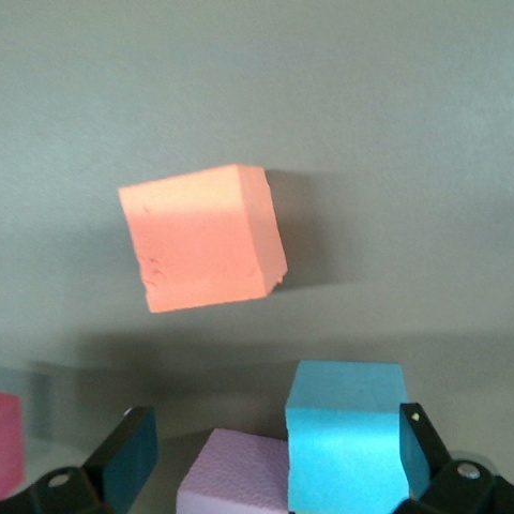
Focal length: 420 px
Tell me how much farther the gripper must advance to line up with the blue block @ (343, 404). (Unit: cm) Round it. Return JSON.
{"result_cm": 3}
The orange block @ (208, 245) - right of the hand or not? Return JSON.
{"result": false}
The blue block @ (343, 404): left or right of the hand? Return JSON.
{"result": "right"}
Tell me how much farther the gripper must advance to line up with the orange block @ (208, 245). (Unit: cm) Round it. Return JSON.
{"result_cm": 3}
